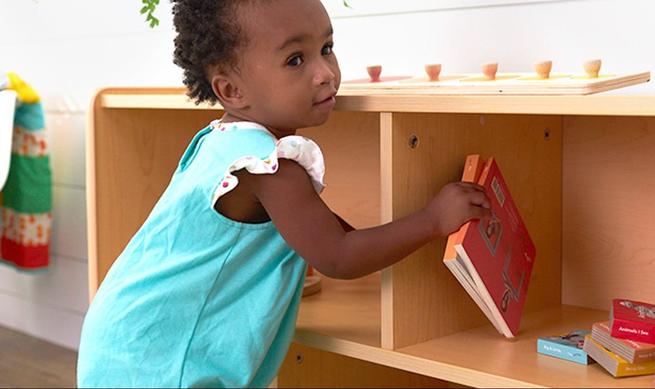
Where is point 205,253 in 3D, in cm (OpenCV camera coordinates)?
(-15, 7, 107)

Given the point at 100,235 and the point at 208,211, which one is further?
the point at 100,235

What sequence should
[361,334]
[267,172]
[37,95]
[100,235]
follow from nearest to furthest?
[267,172]
[361,334]
[100,235]
[37,95]

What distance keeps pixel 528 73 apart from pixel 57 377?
4.69ft

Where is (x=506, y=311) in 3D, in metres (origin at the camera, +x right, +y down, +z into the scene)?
(0.23, 0.15, 1.12)

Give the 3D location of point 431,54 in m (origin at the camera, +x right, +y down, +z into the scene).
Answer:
(0.18, -0.25, 1.52)

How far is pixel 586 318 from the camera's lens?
1278 millimetres

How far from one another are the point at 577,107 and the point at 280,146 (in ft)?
1.12

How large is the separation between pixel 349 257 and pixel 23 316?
1.56 m

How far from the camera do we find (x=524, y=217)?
4.20ft

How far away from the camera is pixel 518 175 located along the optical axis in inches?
49.4

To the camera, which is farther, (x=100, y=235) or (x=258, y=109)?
(x=100, y=235)

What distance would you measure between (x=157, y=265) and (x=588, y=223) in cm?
67

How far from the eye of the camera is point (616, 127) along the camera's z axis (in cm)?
128

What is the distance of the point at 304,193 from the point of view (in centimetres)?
102

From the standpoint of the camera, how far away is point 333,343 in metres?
1.18

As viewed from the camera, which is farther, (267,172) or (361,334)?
(361,334)

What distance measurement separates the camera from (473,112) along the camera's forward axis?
1.02 meters

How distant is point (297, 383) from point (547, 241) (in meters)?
0.50

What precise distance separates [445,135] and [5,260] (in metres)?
1.46

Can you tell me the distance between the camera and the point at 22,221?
214cm

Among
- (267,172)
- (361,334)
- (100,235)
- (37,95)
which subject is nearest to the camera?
(267,172)

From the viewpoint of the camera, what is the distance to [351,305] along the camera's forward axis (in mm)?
1364
